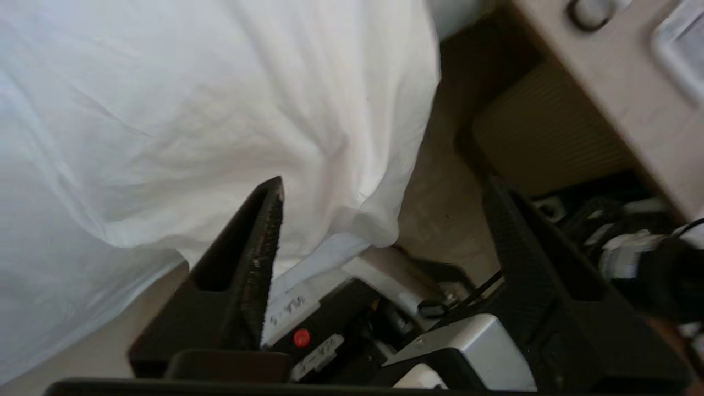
The surface at [666, 281] is at a depth of 0.31 metres.
The surface at [423, 26] has a depth from the camera of 0.32 metres.
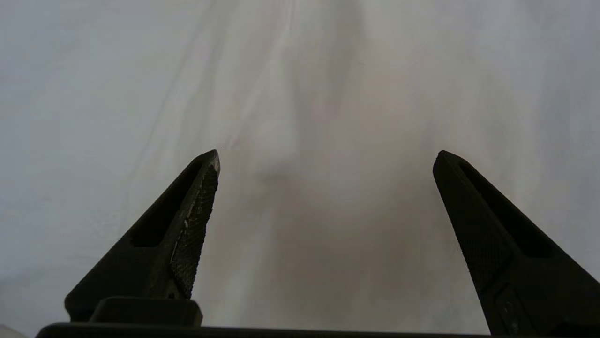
The surface at [512, 192] is at a depth of 0.17 metres.
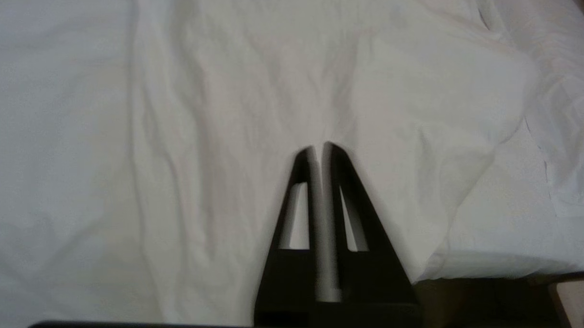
The surface at [218, 26] is at a depth of 0.40 metres.
